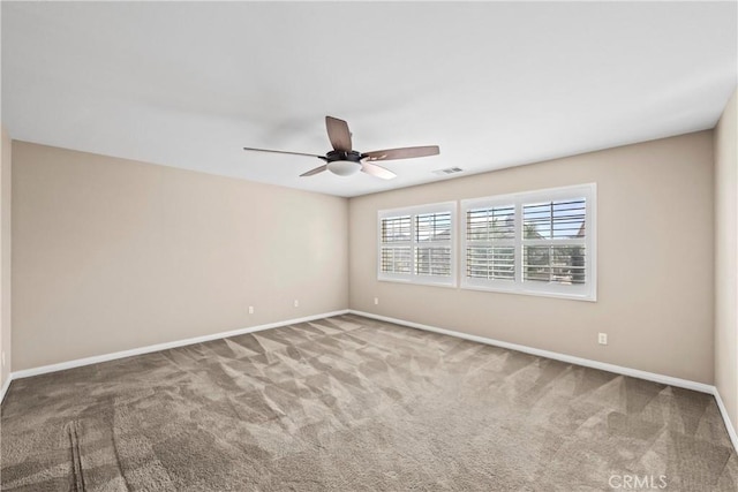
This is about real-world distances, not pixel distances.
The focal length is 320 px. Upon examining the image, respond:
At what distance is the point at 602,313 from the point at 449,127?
276 cm

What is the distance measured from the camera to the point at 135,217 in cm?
421

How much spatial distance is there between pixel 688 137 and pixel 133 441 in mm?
5484

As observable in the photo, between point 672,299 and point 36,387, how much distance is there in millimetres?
6391

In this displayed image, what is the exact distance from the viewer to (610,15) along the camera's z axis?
5.27 ft

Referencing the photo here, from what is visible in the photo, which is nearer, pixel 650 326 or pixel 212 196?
pixel 650 326

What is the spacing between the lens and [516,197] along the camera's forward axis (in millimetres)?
4445

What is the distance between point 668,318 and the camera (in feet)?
10.8

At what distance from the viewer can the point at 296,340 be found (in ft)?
15.9

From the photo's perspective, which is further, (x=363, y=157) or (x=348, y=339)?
(x=348, y=339)

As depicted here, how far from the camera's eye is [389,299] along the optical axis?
609 centimetres

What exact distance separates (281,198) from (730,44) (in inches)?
209

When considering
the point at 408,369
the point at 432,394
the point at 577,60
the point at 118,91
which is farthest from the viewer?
the point at 408,369

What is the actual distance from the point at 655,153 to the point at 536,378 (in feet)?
8.68

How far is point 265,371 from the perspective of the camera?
364 cm

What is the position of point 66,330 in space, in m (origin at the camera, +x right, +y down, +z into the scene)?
(-3.47, 0.97, 3.72)

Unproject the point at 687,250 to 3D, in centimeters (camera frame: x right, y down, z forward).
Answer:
(313, 5, 319)

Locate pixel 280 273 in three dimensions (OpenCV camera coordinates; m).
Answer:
(-1.56, 0.49, 5.72)

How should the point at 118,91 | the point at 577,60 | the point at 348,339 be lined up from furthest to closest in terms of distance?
1. the point at 348,339
2. the point at 118,91
3. the point at 577,60

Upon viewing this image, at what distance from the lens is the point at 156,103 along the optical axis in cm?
257

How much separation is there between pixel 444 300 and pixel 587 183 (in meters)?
2.53

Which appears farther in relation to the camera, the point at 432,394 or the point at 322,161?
the point at 322,161

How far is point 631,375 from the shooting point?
3467mm
